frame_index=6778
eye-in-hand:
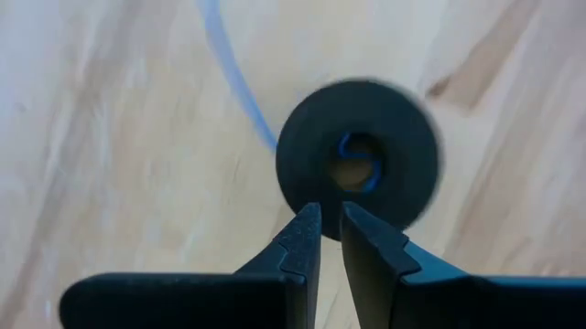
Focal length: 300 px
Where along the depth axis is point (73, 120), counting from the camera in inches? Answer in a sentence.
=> Point (73, 120) is at a depth of 6.3 in.
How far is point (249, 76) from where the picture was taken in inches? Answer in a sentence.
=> Relative to the camera, point (249, 76) sits at a depth of 6.1 in.
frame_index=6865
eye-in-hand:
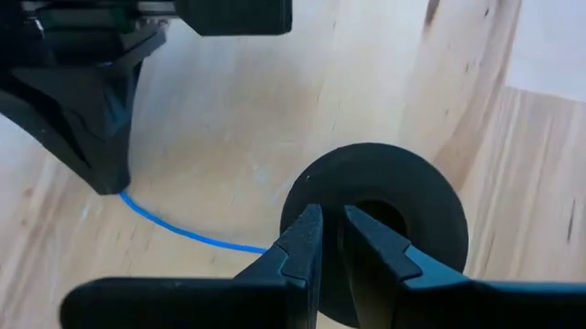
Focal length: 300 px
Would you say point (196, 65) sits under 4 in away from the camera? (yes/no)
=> No
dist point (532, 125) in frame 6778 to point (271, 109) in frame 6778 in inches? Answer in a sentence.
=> Measured point to point, point (532, 125) in frame 6778 and point (271, 109) in frame 6778 are 5.3 in apart.
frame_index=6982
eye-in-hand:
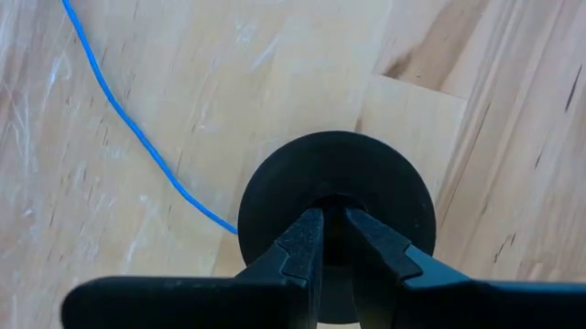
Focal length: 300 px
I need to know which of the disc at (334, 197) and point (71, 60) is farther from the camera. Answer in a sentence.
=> Of the disc at (334, 197) and point (71, 60), the camera is farther from point (71, 60).
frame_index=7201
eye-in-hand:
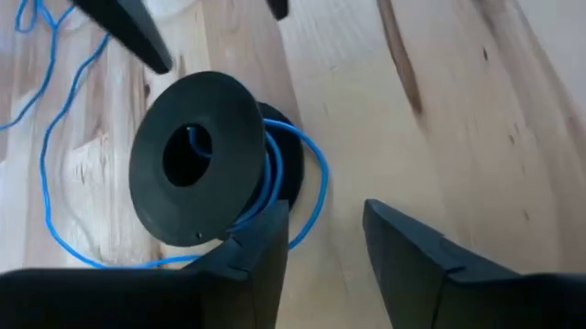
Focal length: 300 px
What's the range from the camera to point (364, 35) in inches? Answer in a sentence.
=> By my estimate, point (364, 35) is 4.8 in from the camera.
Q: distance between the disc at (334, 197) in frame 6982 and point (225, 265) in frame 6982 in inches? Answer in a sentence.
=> The distance from the disc at (334, 197) in frame 6982 to point (225, 265) in frame 6982 is 2.6 in.
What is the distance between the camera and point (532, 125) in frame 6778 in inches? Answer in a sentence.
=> Seen from the camera, point (532, 125) in frame 6778 lies at a depth of 6.0 in.
